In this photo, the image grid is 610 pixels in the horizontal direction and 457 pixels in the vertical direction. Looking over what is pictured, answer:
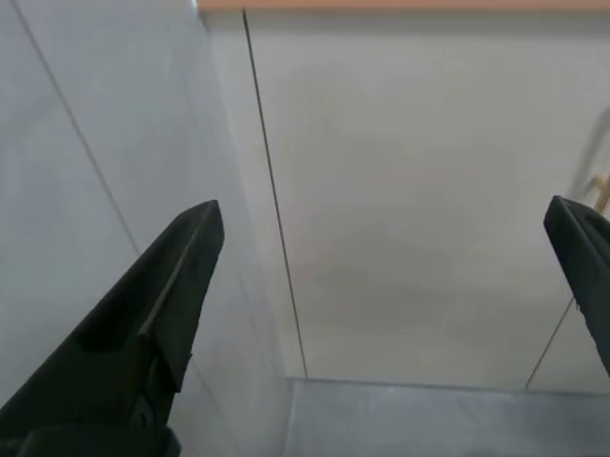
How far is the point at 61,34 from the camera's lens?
0.797 ft

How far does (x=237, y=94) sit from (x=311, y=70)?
6.7cm

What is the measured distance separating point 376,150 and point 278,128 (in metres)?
0.091

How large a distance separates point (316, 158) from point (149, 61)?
165mm

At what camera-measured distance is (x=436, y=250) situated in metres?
0.496

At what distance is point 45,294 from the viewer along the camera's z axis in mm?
251

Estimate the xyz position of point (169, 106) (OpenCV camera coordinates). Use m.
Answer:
(-0.098, -0.090, 0.341)

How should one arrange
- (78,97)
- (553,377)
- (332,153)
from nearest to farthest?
(78,97), (332,153), (553,377)

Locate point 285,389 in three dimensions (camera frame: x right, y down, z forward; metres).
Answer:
(-0.032, 0.274, 0.762)

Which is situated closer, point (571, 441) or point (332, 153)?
point (332, 153)

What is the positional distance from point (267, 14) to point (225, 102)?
0.085 m

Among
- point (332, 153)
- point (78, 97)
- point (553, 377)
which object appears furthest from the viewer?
point (553, 377)

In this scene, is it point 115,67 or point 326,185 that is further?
point 326,185

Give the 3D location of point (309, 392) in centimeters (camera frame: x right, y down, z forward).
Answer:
(1.1, 33.0, 89.5)

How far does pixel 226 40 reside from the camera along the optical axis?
0.355 metres

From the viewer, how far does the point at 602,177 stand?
40.3cm

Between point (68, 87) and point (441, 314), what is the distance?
1.615 ft

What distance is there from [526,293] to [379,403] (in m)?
0.441

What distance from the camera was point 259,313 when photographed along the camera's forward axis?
56.4 centimetres

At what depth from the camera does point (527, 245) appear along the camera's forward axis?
47.7 centimetres

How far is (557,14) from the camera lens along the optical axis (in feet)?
1.020

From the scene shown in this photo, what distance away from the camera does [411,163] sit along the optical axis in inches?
16.34

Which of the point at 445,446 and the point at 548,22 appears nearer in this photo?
the point at 548,22
